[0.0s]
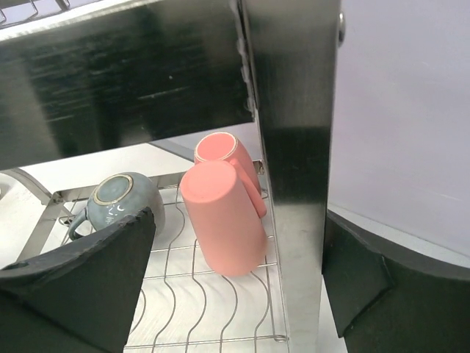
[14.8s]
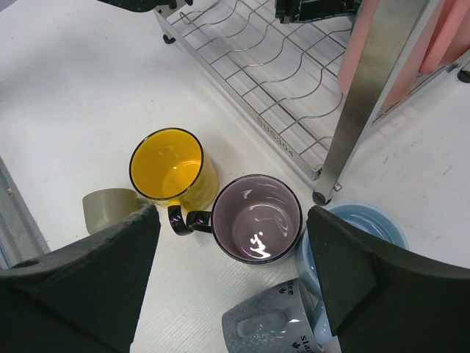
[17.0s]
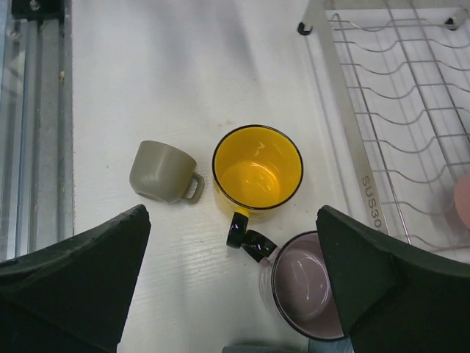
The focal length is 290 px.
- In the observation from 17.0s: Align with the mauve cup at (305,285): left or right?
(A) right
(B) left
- A
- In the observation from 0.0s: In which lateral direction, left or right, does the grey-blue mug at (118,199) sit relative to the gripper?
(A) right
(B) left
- B
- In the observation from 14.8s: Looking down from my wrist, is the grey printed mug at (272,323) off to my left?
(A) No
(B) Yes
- A
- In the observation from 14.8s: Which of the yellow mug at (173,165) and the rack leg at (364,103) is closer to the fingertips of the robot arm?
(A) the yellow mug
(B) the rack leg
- B
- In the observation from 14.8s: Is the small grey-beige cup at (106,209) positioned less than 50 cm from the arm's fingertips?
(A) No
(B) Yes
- B
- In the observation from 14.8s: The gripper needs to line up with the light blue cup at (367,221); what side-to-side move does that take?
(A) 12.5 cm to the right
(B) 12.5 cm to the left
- A
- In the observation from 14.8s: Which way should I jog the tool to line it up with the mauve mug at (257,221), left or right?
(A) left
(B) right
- B
